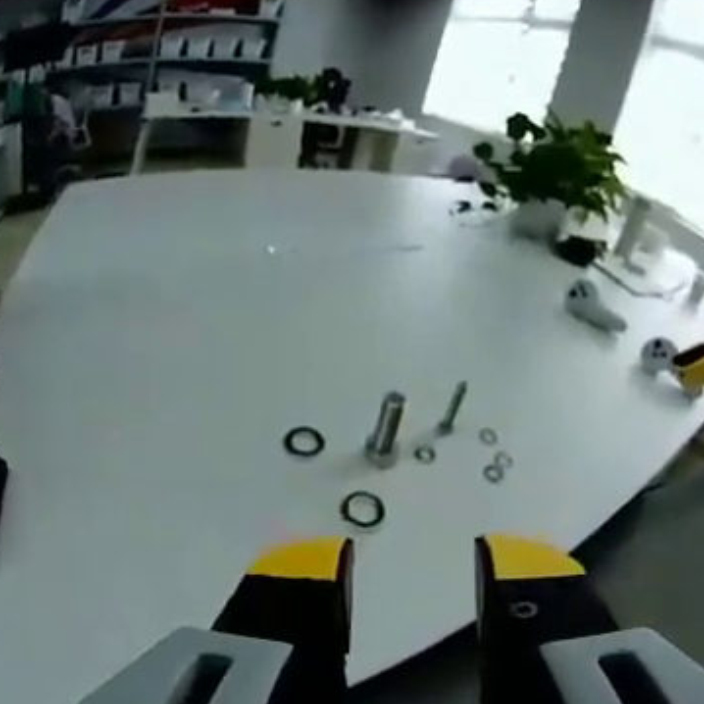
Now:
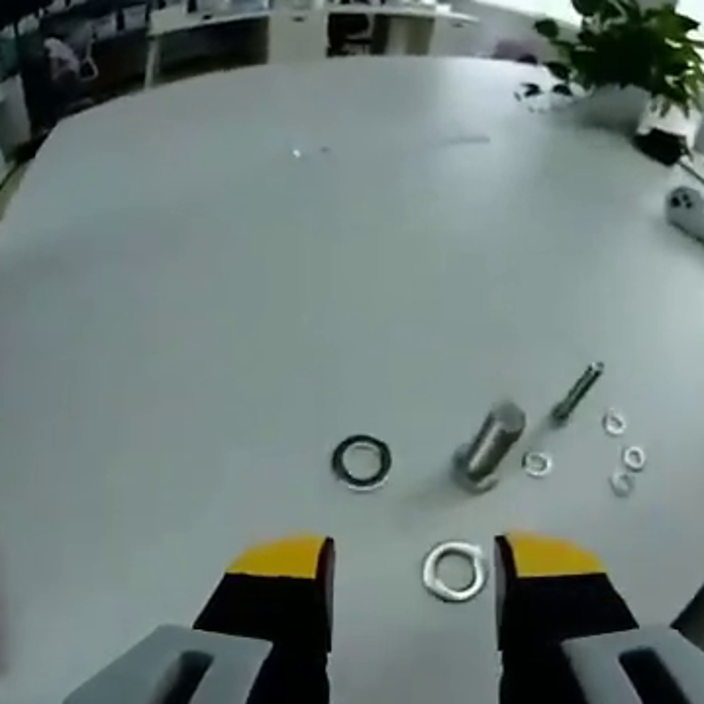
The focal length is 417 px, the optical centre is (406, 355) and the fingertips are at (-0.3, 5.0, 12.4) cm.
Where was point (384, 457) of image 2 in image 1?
[319, 440]
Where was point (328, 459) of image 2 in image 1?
[281, 441]
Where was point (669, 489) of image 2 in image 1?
[533, 482]
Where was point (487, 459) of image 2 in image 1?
[386, 438]
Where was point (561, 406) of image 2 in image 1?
[446, 418]
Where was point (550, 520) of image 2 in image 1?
[434, 489]
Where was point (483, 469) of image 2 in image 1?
[384, 447]
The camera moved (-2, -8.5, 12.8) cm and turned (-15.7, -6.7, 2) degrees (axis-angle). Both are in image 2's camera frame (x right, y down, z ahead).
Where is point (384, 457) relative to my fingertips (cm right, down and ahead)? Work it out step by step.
Same point in image 1: (319, 440)
Lens distortion: small
With the camera's turn undone = (319, 440) rotated by (15.7, 6.7, -2) degrees = (371, 326)
Disparity in y = 326 - 457 = -131 px
Pixels from centre = 326 - 355 = -29 px
Depth = (focal length * move down - pixels from centre * move ahead) / disparity = (417 * (-8.5) - (-29) * 12.8) / (-131) = (-3544.5 - (-371.2)) / (-131) = -3173.3 / (-131) = 24.2 cm
Right of the camera = (x - centre x) * depth / focal length = (384 - 406) * 24.2 / 417 = -1.3 cm
Down from the camera = (y - centre y) * depth / focal length = (457 - 355) * 24.2 / 417 = 5.9 cm
From the fingertips = (right, down, depth) - fingertips = (-1.3, 5.9, 24.2) - (-0.3, 5.0, 12.4) = (-1.0, 0.9, 11.8) cm
Between the fingers? no
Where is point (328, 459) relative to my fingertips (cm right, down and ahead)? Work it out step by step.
Same point in image 1: (281, 441)
Lens distortion: small
With the camera's turn undone = (281, 441) rotated by (15.7, 6.7, -2) degrees = (336, 328)
Disparity in y = 328 - 459 = -131 px
Pixels from centre = 328 - 355 = -27 px
Depth = (focal length * move down - pixels from centre * move ahead) / disparity = (417 * (-8.5) - (-27) * 12.8) / (-131) = (-3544.5 - (-345.6)) / (-131) = -3198.9 / (-131) = 24.4 cm
Right of the camera ≈ -4.7 cm
Down from the camera ≈ 6.3 cm
From the fingertips = (right, down, depth) - fingertips = (-4.7, 6.3, 24.4) - (-0.3, 5.0, 12.4) = (-4.4, 1.3, 12.0) cm
Between the fingers? no
